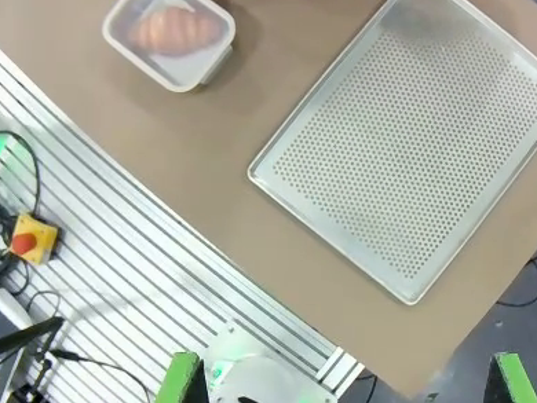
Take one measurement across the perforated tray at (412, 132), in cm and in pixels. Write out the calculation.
True size ≈ 30.8 cm
Edge pixels: (329, 67), (497, 201)
Size in the image = √((497 - 329)² + (201 - 67)²) = 215 px
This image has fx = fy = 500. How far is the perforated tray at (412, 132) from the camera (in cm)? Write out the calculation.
Distance = focal length × true size / size in the image = 500 × 30.8 / 215 = 71.6 cm
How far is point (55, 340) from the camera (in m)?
0.865
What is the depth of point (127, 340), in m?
0.861
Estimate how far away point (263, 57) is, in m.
0.695
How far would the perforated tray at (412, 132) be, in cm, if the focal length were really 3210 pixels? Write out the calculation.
Distance = focal length × true size / size in the image = 3210 × 30.8 / 215 = 459.9 cm
